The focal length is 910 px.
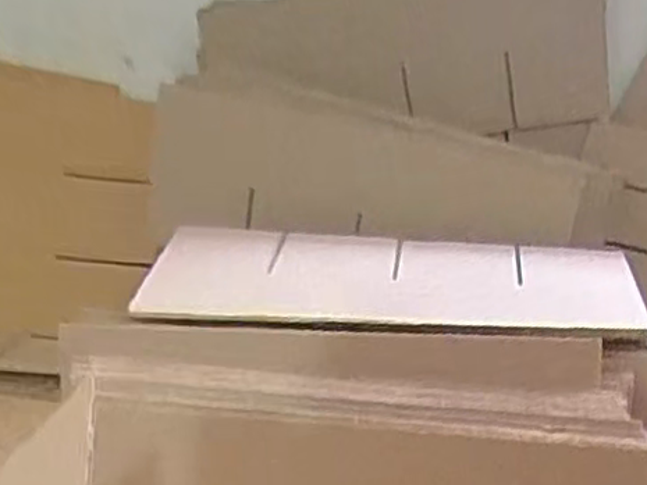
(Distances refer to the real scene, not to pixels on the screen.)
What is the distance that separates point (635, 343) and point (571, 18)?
0.331 meters

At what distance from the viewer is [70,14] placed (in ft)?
3.477

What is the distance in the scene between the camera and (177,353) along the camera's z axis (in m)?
0.598

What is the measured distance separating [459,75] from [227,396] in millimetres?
413

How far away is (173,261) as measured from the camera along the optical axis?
0.682 metres

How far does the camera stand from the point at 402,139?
799mm

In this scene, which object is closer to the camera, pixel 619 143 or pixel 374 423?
pixel 374 423

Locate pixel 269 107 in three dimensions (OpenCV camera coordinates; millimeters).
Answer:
(-42, -107, 771)

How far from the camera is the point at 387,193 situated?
2.730 feet

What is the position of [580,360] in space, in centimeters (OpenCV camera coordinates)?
(16.6, 7.5, 56.9)

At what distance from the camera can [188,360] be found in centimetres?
59.6

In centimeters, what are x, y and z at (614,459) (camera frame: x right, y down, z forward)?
(16.9, 12.6, 50.6)

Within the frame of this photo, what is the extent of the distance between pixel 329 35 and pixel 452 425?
445mm

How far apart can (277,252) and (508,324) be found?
18.6cm

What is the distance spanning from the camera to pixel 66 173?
887mm

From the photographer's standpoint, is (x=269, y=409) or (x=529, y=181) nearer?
(x=269, y=409)

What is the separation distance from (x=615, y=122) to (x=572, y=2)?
0.112m

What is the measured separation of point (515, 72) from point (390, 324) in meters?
0.304

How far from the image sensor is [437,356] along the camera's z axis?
57.5 centimetres

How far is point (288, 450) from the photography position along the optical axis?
1.748 ft

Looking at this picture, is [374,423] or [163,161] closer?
[374,423]
